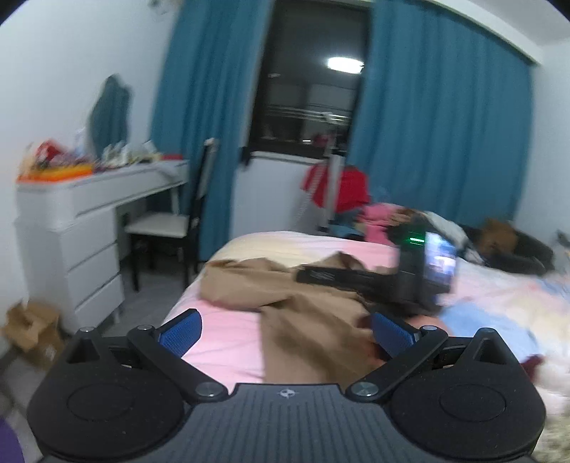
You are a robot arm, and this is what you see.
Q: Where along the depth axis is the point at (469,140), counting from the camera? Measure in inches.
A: 62.6 in
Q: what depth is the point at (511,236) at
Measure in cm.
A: 149.8 cm
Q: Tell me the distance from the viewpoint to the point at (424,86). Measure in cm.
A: 149.7 cm
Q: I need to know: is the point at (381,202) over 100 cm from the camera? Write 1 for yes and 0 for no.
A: 1
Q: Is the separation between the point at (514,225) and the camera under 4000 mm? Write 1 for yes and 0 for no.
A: 1
